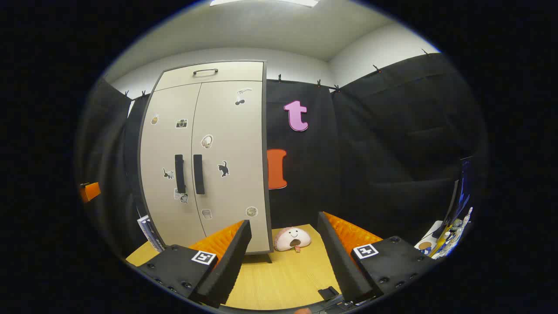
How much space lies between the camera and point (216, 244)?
89 mm

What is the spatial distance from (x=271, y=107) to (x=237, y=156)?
0.820 m

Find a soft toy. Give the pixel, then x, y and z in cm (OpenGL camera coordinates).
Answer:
(292, 239), at (7.2, -52.6, -69.5)

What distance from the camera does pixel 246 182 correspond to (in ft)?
1.608

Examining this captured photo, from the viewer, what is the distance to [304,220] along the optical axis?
1189mm

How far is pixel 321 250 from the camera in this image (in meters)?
0.643

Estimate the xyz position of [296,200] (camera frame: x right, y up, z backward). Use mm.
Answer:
(146, -398, -1174)

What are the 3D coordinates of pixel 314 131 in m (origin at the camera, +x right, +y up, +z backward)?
(0.317, 0.292, -1.213)

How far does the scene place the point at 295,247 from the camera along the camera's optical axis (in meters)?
0.683

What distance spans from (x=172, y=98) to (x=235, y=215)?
0.615m

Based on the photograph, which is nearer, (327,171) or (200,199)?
(200,199)

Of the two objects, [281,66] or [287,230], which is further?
[281,66]

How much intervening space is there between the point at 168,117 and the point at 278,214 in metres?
1.128

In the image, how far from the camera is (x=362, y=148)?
86.0cm

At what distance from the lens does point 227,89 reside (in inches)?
18.48

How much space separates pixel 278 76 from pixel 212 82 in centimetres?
94.4

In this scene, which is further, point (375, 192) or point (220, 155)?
point (375, 192)

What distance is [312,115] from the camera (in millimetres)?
1208

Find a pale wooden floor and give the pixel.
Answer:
[279, 279]
